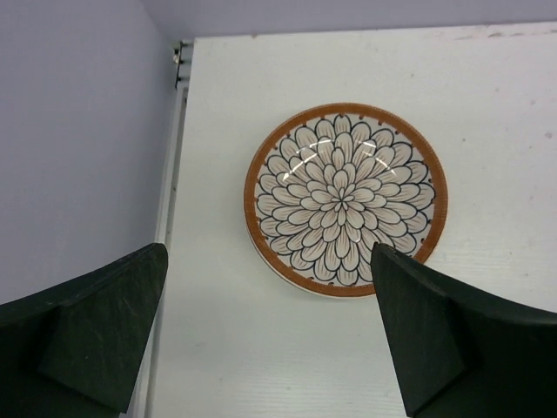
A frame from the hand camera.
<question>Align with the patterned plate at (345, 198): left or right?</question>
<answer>Right</answer>
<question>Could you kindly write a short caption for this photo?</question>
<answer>A floral-patterned plate with a brown rim sits on a white surface before a black gripper.</answer>
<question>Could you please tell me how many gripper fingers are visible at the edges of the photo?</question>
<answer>Two gripper fingers are visible.</answer>
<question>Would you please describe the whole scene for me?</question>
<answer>A round plate with a brown rim and a dark-outlined petal design rests on a white surface. Two black gripper fingers reach in from the lower left and lower right. A plain greyish wall or panel borders the surface on the left and along the top.</answer>
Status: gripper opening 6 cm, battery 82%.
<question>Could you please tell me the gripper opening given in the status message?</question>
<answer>The gripper opening is given as 6 cm.</answer>
